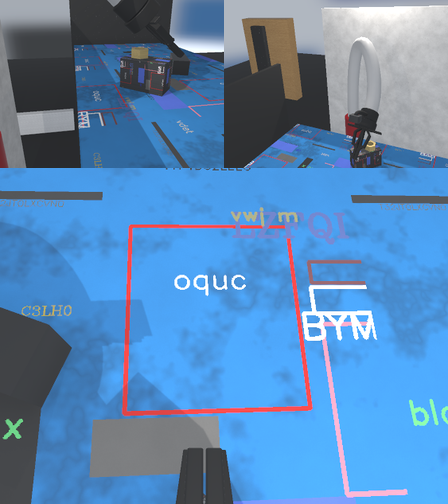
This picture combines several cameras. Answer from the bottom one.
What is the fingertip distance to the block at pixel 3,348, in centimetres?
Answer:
Close to 14 cm.
